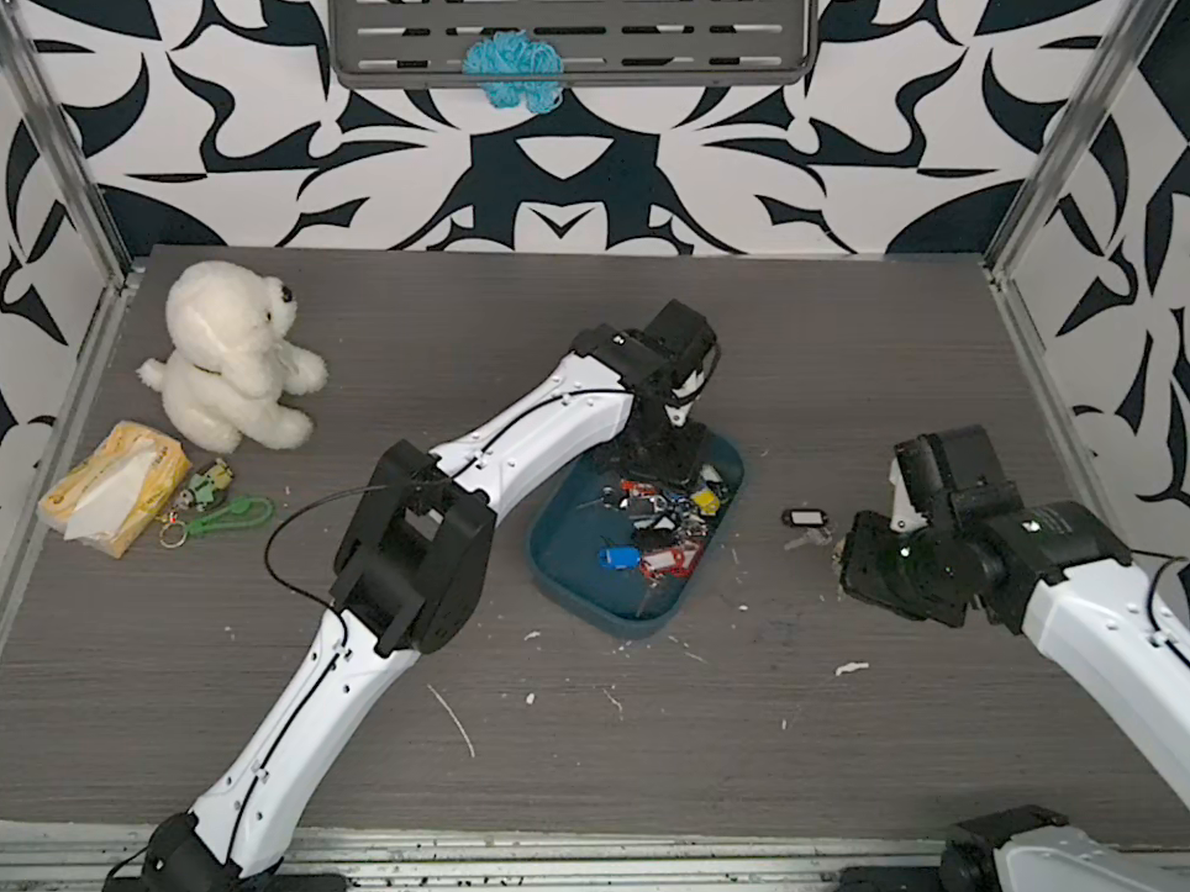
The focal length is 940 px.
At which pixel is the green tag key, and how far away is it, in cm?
(204, 505), 98.4 cm
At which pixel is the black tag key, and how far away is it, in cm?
(814, 524), 98.5 cm
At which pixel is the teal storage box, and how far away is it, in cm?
(567, 540), 96.9 cm
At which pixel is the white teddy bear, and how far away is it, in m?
(235, 373), 0.923 m
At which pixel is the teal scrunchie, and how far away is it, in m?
(514, 69), 0.923 m
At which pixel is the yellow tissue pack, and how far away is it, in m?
(125, 484), 0.966 m
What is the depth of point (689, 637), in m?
0.912
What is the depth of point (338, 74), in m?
0.929
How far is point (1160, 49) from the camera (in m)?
0.996
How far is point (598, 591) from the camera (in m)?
0.939
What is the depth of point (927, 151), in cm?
114.9
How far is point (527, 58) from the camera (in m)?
0.923
